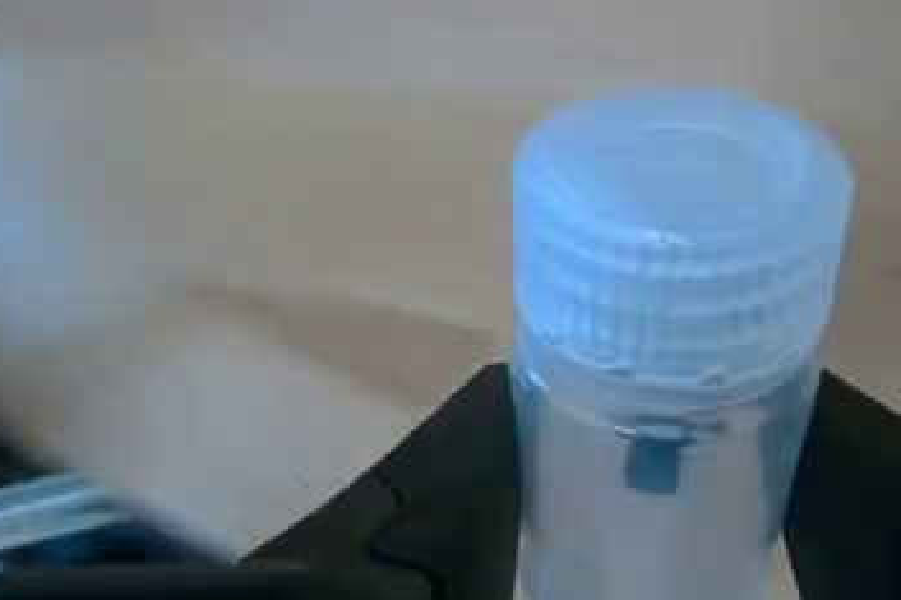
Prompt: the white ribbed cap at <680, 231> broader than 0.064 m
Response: No

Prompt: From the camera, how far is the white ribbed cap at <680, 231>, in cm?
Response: I'd say 7.1 cm.

